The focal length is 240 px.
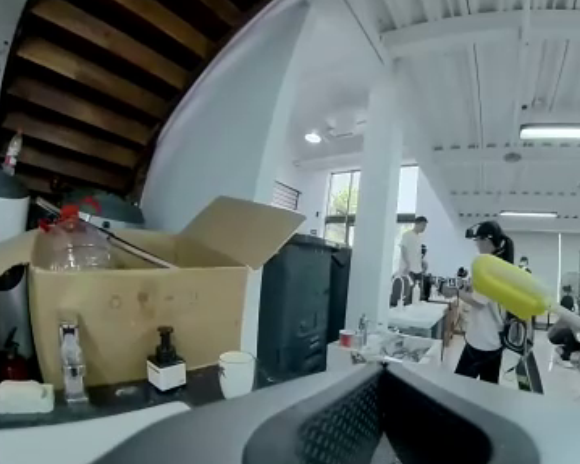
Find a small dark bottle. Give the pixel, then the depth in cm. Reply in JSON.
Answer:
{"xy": [163, 362], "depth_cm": 50.3}

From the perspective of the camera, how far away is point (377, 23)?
1.34 meters

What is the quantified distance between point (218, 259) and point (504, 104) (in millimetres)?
2688

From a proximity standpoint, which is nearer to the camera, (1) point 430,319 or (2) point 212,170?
(2) point 212,170

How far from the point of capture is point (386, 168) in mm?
1548

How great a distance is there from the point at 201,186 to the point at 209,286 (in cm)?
89.5

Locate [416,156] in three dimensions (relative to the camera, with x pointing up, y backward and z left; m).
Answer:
(0.935, -2.545, -1.424)

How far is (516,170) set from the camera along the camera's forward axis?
8.428ft

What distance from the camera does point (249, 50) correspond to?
147.1cm

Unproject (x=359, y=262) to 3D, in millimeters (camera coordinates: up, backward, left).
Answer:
(-203, -1556, -448)

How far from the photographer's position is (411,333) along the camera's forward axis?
1643 millimetres

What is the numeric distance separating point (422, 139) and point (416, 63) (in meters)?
1.08

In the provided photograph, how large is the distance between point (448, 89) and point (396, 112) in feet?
2.49

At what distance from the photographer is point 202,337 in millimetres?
636

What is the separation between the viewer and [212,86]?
1699 mm

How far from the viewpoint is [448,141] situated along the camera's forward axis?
254.2cm

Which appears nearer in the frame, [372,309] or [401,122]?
[372,309]

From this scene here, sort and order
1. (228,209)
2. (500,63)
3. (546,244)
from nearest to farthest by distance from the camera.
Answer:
(228,209)
(500,63)
(546,244)

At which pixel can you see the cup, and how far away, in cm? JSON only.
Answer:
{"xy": [236, 372], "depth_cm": 47.9}
